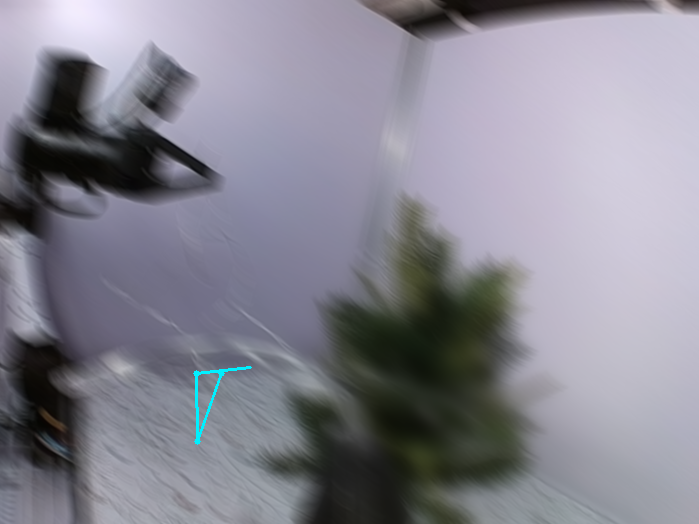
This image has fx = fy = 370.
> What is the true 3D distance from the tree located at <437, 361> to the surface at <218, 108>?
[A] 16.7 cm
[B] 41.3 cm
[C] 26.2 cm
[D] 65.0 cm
[D]
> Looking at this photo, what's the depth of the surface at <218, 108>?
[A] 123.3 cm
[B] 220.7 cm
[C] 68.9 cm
[C]
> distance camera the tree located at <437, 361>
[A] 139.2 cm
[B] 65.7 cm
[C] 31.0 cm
[C]
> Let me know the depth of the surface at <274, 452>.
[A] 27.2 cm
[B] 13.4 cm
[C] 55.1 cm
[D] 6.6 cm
[C]
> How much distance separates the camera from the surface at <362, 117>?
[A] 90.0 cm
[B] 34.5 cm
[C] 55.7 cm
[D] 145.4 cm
[A]
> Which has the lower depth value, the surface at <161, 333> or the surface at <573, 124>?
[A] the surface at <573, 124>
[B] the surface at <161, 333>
[A]
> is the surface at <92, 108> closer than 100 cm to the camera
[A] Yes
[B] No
[A]
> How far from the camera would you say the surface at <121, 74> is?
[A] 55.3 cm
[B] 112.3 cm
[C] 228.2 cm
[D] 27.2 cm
[A]
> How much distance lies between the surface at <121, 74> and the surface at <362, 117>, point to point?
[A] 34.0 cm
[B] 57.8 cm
[B]
